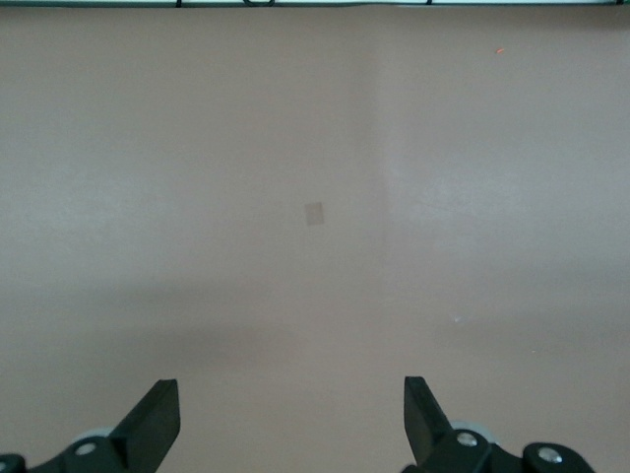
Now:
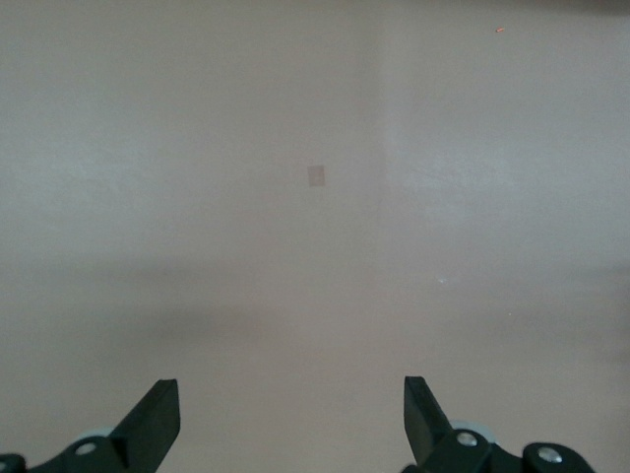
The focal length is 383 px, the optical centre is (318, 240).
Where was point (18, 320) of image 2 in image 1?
out of view
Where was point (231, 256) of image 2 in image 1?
[227, 305]
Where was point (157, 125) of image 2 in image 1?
[142, 169]
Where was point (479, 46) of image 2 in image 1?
[479, 69]
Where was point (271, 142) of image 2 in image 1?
[264, 180]
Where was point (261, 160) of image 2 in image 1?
[254, 199]
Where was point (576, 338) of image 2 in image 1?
[608, 374]
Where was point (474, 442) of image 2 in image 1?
on the gripper
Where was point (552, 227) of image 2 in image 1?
[571, 254]
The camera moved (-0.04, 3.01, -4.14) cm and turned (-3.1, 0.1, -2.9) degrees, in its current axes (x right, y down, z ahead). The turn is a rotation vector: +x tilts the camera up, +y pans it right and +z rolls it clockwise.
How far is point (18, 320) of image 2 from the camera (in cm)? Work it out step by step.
In image 1: out of view, so can't triangulate
Depth by eye ~ 56.3 cm
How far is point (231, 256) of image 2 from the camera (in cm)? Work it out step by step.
In image 1: (227, 305)
Lens distortion: small
Without the rotation = (227, 305) rotated by (3.1, -0.1, 2.9) degrees = (224, 279)
Shift in y = 279 - 256 = 23 px
Pixels from centre = 279 - 240 = 39 px
Depth = (focal length * move down - pixels from centre * move ahead) / shift = (383 * 3.01 - 39 * (-4.14)) / 23 = (1152.83 - (-161.46)) / 23 = 1314.29 / 23 = 57.1 cm
